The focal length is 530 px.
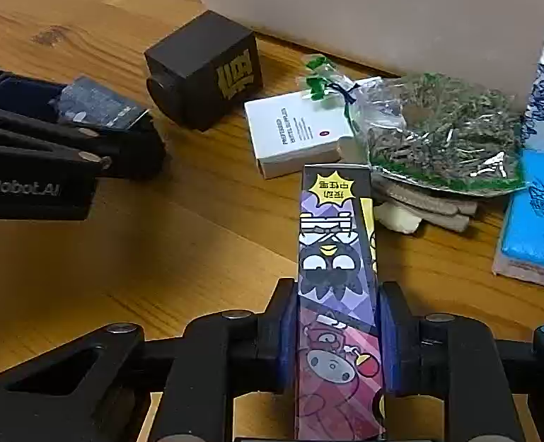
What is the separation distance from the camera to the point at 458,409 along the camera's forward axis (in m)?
0.067

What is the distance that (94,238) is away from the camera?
210mm

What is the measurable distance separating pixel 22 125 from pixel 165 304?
8.1 cm

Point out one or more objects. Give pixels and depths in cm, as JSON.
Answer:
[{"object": "cartoon box", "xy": [338, 284], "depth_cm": 13.5}]

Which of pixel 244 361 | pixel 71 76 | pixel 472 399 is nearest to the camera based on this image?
pixel 472 399

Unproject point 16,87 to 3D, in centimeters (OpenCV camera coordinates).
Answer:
(-11.2, -5.4, 20.4)

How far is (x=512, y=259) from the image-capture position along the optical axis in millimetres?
162

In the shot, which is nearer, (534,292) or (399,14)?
(534,292)

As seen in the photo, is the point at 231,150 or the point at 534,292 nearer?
the point at 534,292

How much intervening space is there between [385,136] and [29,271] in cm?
15.4

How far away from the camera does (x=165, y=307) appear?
18.8cm

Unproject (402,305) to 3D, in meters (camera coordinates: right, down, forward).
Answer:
(0.029, 0.019, 0.114)

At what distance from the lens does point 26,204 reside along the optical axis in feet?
0.449

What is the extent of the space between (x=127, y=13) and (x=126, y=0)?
0.058 ft

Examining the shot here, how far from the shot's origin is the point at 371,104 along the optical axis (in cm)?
19.9

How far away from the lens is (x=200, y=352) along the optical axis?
0.086 meters

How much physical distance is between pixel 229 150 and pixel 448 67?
0.100m

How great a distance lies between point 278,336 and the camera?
102 millimetres
